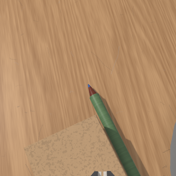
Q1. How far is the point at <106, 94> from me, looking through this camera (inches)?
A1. 9.8 in

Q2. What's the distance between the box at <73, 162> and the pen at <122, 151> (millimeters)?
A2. 50 mm

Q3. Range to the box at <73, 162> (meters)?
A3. 0.186 m

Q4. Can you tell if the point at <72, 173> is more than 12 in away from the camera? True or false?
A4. false

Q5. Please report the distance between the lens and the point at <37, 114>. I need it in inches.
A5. 9.5 in

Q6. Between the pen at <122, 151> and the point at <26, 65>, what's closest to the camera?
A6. the pen at <122, 151>

